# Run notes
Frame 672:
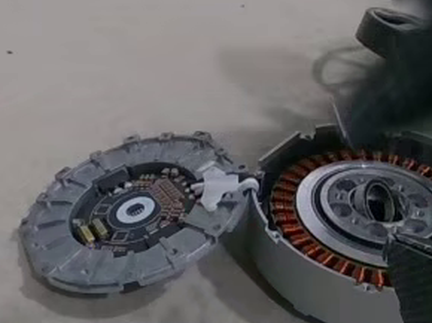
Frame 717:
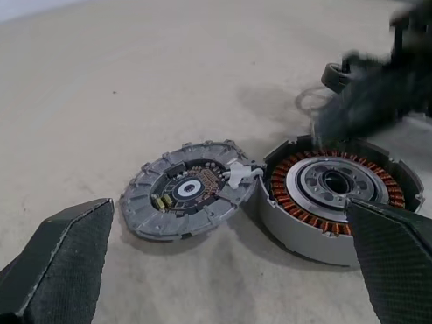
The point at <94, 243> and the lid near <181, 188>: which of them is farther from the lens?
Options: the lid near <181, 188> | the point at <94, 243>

the lid near <181, 188>

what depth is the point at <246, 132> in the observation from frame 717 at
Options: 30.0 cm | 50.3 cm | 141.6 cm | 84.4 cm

30.0 cm

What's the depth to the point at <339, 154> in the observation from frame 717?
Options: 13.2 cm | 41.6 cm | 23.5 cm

23.5 cm

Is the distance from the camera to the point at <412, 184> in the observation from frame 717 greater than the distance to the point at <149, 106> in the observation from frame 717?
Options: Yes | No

No

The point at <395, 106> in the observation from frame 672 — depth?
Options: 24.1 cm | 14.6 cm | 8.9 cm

24.1 cm

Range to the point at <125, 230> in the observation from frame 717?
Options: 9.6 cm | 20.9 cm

20.9 cm

